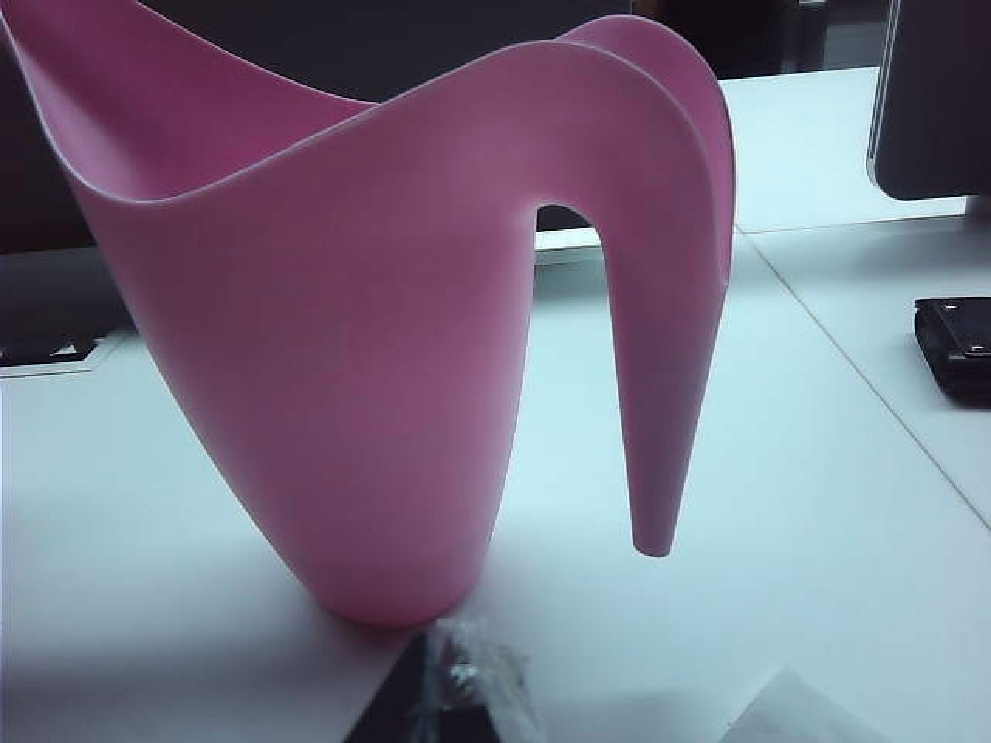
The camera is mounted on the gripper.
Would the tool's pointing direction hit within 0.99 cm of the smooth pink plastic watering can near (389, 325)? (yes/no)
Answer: no
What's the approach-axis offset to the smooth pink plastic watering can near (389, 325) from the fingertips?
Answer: Estimated 10.2 cm.
